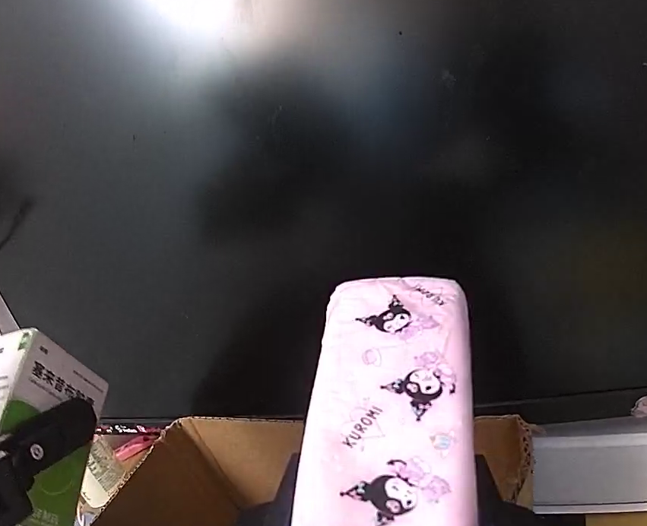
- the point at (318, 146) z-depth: 19 centimeters
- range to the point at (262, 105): 19 centimeters
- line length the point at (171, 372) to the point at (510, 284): 22 centimeters
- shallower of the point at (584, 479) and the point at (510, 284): the point at (510, 284)
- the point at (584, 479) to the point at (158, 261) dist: 28 centimeters
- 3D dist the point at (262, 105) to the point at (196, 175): 5 centimeters
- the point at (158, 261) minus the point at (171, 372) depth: -4 centimeters
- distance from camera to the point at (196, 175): 22 centimeters
